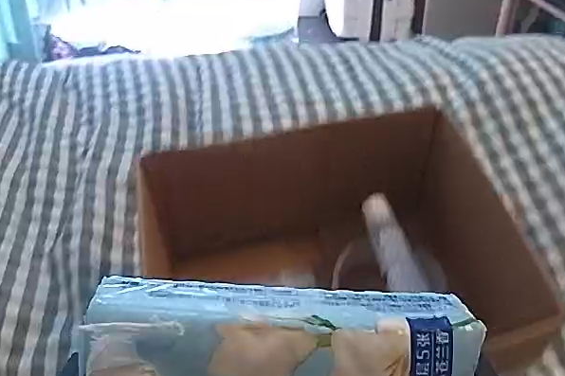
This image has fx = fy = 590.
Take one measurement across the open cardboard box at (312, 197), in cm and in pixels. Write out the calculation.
Physical span ≈ 25.3 cm
Edge pixels: (147, 152), (541, 261)
Span in pixels = √((541 − 147)² + (261 − 152)²) = 409 px
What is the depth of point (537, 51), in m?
0.546
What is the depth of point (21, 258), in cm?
43.2
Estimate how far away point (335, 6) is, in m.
2.145
